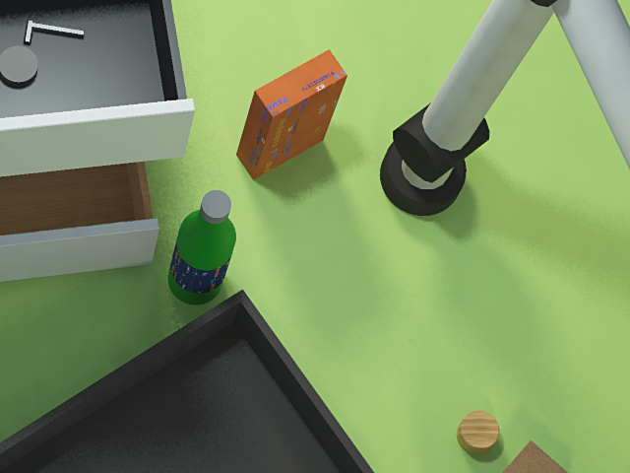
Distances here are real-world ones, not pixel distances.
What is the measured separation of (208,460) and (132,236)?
25.1cm

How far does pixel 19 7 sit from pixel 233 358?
0.501 meters

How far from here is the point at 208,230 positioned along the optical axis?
2.457m

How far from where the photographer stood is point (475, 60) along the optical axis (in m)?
2.359

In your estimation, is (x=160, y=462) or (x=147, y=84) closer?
(x=147, y=84)

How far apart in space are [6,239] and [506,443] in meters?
0.583

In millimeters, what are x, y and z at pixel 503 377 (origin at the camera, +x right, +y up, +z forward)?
(206, -154, 2653)

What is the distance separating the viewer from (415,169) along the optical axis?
8.568 ft

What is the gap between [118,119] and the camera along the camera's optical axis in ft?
7.121

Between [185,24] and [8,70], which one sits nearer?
[8,70]

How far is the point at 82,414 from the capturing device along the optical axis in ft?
8.369

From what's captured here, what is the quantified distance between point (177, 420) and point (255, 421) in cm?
8.3

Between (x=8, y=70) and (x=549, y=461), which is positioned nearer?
(x=8, y=70)

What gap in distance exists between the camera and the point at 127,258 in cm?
260.2

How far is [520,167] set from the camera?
274.2 cm

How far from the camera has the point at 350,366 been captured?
2633 mm

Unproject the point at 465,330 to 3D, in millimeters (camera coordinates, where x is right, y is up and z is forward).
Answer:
(165, -103, 2666)
